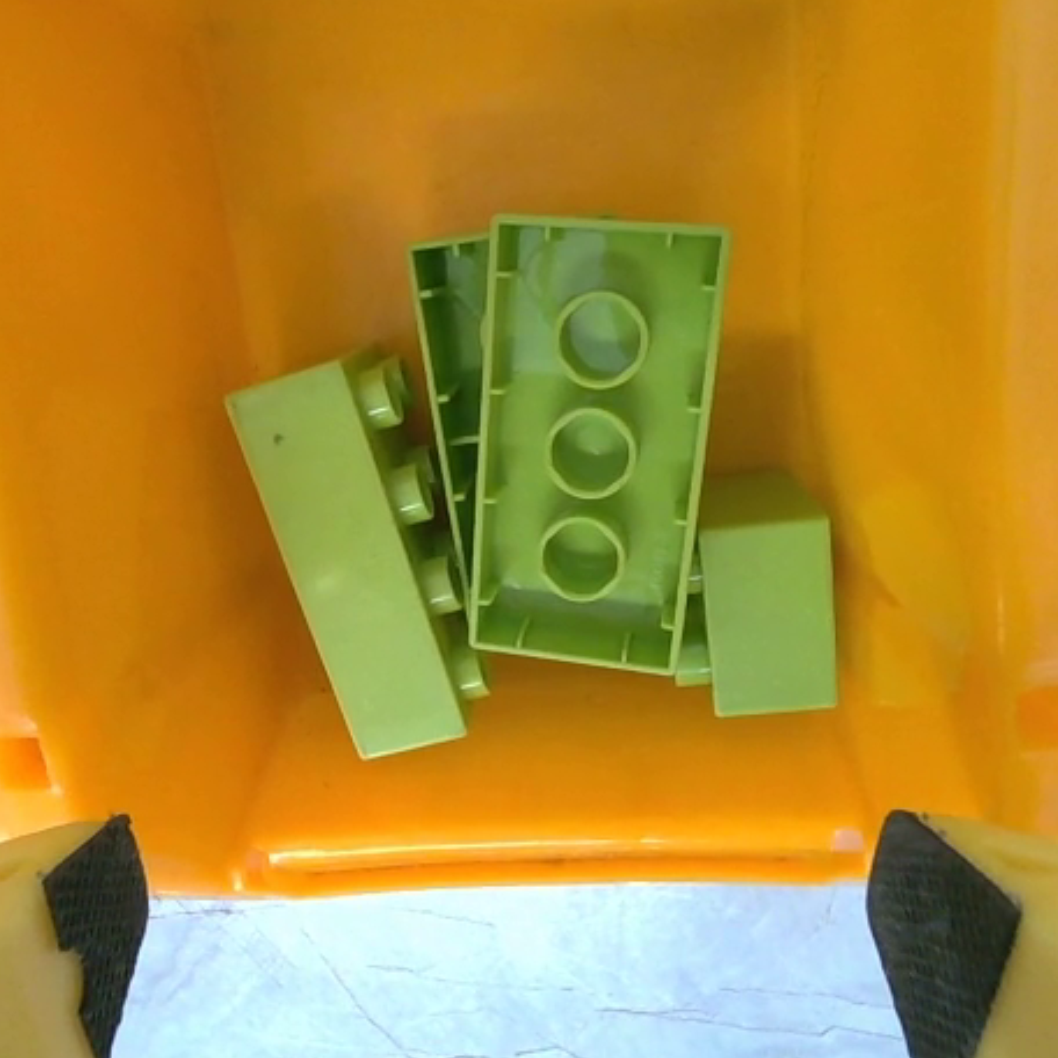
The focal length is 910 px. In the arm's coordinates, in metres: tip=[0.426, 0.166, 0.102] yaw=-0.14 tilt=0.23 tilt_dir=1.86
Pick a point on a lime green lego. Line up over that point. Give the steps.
Lime green lego: at (344, 486)
Where the gripper would land: (533, 675)
Gap right in the image ≈ -0.029 m
Gap up in the image ≈ 0.028 m
Image right, in the arm's axes = (cos(yaw), sin(yaw)) = (cos(-0.14), sin(-0.14)) = (0.990, -0.140)
Image up, in the arm's axes = (-sin(yaw), cos(yaw)) = (0.140, 0.990)
Move = gap right × image right + gap up × image up = -0.029 × (0.990, -0.140) + 0.028 × (0.140, 0.990) = (-0.025, 0.032) m
Goal = tip + move = (0.426, 0.166) + (-0.025, 0.032) = (0.401, 0.198) m
Distance to move = √((-0.025)² + 0.032²) = 0.041 m
Lined up to begin with (within 0.02 m)? 0.041 ≥ 0.02, so no
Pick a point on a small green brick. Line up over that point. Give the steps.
Small green brick: at (766, 532)
Where the gripper would land: (533, 675)
Gap right in the image ≈ 0.034 m
Gap up in the image ≈ 0.022 m
Image right, in the arm's axes = (cos(yaw), sin(yaw)) = (cos(-0.14), sin(-0.14)) = (0.990, -0.140)
Image up, in the arm's axes = (-sin(yaw), cos(yaw)) = (0.140, 0.990)
Move = gap right × image right + gap up × image up = 0.034 × (0.990, -0.140) + 0.022 × (0.140, 0.990) = (0.037, 0.017) m
Goal = tip + move = (0.426, 0.166) + (0.037, 0.017) = (0.463, 0.183) m
Distance to move = √(0.037² + 0.017²) = 0.041 m
Lined up to begin with (within 0.02 m)? 0.041 ≥ 0.02, so no
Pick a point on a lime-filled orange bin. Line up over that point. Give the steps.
Lime-filled orange bin: at (80, 200)
Where the gripper would land: (533, 675)
Gap right in the image ≈ -0.058 m
Gap up in the image ≈ 0.069 m
Image right, in the arm's axes = (cos(yaw), sin(yaw)) = (cos(-0.14), sin(-0.14)) = (0.990, -0.140)
Image up, in the arm's axes = (-sin(yaw), cos(yaw)) = (0.140, 0.990)
Move = gap right × image right + gap up × image up = -0.058 × (0.990, -0.140) + 0.069 × (0.140, 0.990) = (-0.048, 0.076) m
Goal = tip + move = (0.426, 0.166) + (-0.048, 0.076) = (0.378, 0.242) m
Distance to move = √((-0.048)² + 0.076²) = 0.090 m
Lined up to begin with (within 0.02 m)? 0.090 ≥ 0.02, so no
